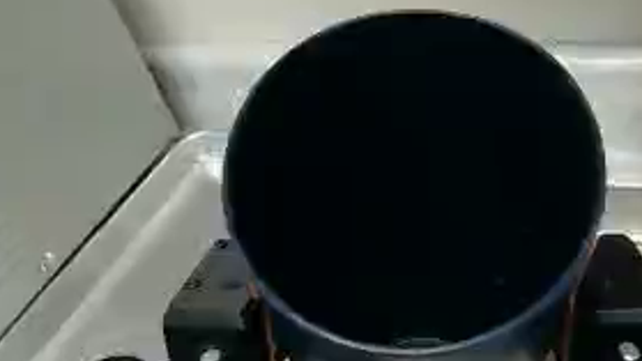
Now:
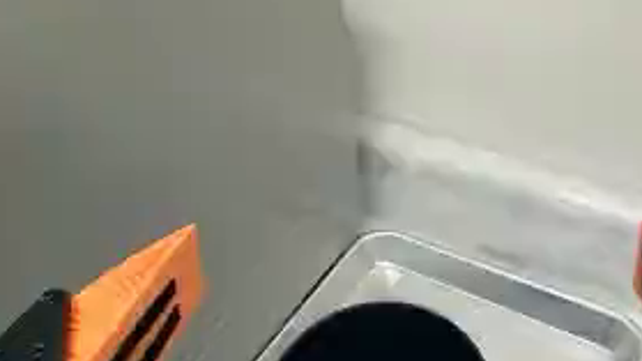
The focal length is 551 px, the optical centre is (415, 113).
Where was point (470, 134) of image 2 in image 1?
[244, 33]
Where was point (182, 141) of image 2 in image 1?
out of view
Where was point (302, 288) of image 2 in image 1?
[122, 183]
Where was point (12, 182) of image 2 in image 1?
out of view
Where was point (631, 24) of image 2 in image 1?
out of view
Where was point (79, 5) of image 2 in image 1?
out of view
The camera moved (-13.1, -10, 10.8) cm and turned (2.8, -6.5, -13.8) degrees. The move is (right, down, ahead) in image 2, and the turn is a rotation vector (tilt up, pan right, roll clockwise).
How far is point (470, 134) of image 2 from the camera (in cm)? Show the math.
Match in image 1: (244, 33)
Lens distortion: small
Corrected for the turn = (244, 33) rotated by (-2.8, 6.5, 13.8) degrees = (331, 32)
Parallax in x = 331 - 470 = -139 px
Pixels from centre = 331 - 415 = -84 px
Depth = (focal length · move right - pixels from centre · move ahead) / parallax = (551 · (-13.1) - (-84) · 10.8) / (-139) = (-7218.1 - (-907.2)) / (-139) = -6310.9 / (-139) = 45.4 cm
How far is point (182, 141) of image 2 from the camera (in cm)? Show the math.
Match in image 1: out of view, so can't triangulate
Depth by eye ≈ 27.0 cm
